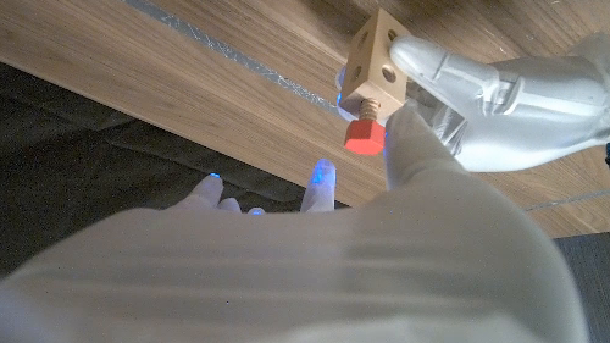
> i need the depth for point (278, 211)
0.631 m
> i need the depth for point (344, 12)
0.302 m
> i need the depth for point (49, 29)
0.362 m
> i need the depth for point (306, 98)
0.416 m
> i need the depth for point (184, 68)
0.395 m
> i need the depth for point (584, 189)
0.530 m
